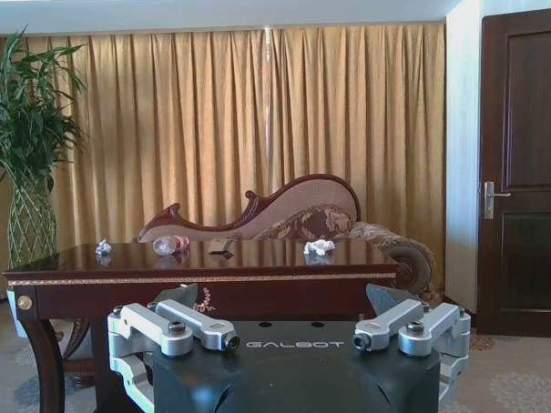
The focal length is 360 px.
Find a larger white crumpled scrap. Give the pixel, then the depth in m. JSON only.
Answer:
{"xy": [320, 247], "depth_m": 1.192}

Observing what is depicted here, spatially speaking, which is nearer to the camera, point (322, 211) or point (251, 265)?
point (251, 265)

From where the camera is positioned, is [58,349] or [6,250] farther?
[6,250]

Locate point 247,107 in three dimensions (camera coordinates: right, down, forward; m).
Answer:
(-0.247, -0.864, 3.112)

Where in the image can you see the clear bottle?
(169, 246)

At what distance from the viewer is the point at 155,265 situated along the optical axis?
1.10 metres

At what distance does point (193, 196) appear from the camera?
3.19 meters

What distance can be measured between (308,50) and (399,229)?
70.13 inches

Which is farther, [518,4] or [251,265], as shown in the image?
[518,4]

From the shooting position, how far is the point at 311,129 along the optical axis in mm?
3209

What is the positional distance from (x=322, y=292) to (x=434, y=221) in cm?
258.1

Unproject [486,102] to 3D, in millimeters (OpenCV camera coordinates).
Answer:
(1339, -662, 2283)

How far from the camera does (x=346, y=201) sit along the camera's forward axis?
2626 mm

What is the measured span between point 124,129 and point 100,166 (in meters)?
0.39

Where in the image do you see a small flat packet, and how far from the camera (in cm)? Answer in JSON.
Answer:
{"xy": [220, 249], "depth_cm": 124.3}

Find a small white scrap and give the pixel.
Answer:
(102, 247)

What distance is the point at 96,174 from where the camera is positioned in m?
3.15

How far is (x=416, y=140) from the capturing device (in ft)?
10.62

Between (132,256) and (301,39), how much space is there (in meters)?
2.62

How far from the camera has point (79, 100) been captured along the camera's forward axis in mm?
3097

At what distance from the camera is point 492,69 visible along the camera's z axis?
7.434 ft
